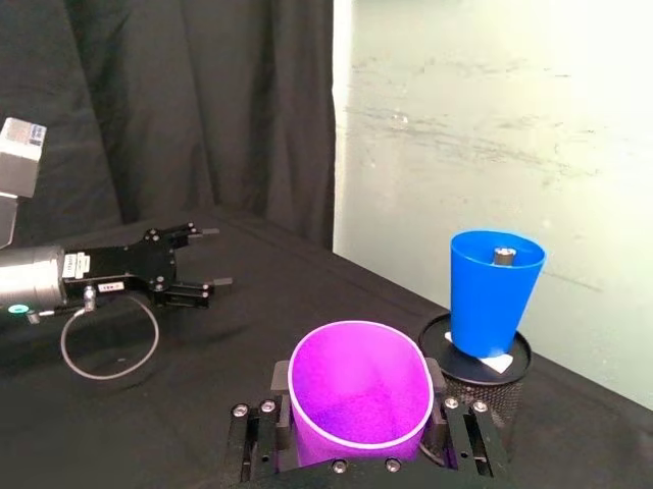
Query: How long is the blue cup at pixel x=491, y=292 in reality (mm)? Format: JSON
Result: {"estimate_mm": 93}
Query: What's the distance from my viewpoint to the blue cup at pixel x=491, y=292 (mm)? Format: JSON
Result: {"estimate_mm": 266}
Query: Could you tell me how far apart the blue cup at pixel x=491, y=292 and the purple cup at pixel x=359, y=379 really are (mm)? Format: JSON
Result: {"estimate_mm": 139}
